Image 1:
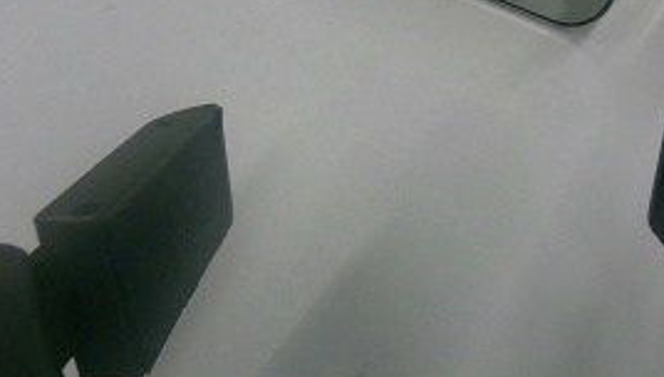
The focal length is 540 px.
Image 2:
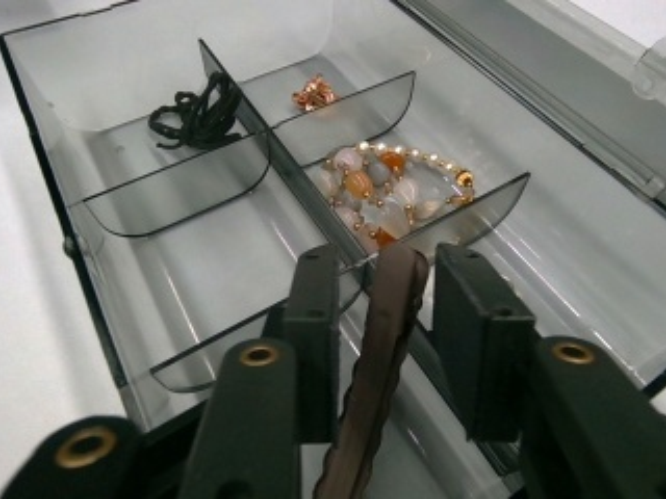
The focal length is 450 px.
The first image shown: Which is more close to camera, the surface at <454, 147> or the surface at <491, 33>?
The surface at <454, 147> is closest.
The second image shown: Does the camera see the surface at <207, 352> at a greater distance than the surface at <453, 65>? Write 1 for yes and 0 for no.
0
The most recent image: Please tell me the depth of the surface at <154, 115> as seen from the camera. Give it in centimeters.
Roughly 18.2 centimeters.
